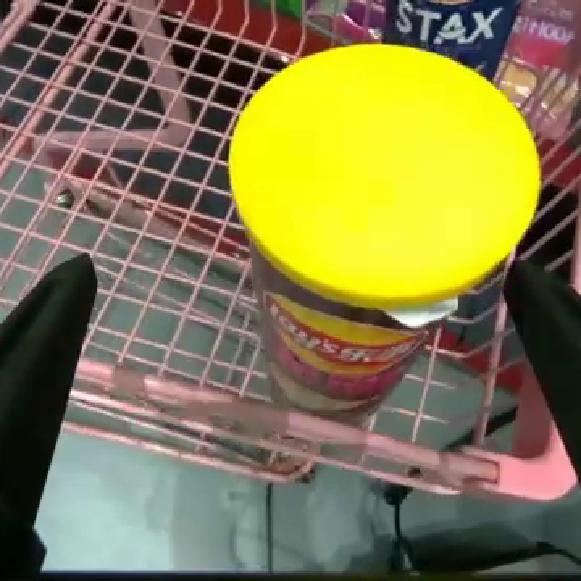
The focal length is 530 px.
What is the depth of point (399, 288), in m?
0.111
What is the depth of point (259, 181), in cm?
11.9
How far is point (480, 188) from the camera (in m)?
0.117
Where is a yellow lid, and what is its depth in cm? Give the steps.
Position in the image: (384, 163)
Opposite edges: (231, 175), (538, 175)
Size in pixels = 538 - 231 = 307 px
Actual size ~ 6.9 cm
Distance from the camera = focal length * actual size / size in pixels = 530 * 6.9 / 307 = 11.9 cm
